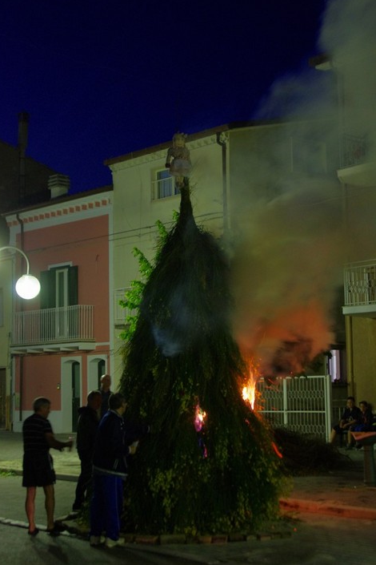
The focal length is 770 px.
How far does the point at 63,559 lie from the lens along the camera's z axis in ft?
25.0

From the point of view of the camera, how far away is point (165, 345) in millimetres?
8929

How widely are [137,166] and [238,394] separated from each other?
1761 centimetres

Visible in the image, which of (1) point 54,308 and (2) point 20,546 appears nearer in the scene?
(2) point 20,546

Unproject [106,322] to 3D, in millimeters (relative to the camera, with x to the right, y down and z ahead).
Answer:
(-2838, 1385, 26638)

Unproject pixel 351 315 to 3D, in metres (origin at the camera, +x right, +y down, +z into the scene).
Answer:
(4.03, 0.81, 18.94)

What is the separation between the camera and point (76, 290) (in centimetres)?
2763

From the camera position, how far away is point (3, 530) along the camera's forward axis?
920cm

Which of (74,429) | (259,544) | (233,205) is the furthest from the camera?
(74,429)

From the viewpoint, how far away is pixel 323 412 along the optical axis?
673 inches

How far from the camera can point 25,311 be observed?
29332 mm

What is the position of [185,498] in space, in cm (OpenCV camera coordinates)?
(-3, 231, 826)

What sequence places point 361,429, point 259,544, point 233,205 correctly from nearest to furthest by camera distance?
point 259,544 < point 361,429 < point 233,205

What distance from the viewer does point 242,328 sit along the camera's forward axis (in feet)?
35.5

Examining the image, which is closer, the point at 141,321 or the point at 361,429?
the point at 141,321

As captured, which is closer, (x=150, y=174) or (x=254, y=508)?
(x=254, y=508)

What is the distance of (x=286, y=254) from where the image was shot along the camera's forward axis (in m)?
12.7

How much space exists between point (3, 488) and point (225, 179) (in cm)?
1228

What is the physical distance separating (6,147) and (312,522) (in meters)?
29.5

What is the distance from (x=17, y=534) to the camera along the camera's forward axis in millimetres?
8932

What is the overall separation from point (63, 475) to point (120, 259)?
1252 cm

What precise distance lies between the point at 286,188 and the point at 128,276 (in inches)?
368

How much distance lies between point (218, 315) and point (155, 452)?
1.73 m
